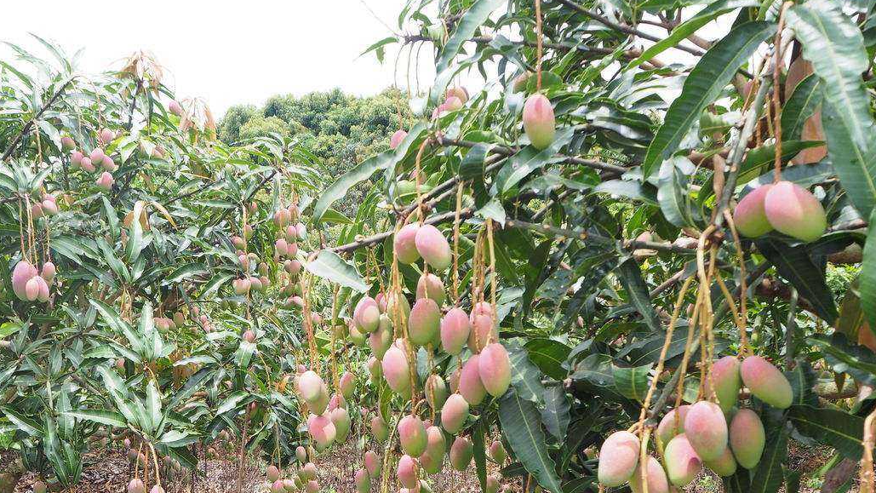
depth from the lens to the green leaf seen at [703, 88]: 900 millimeters.
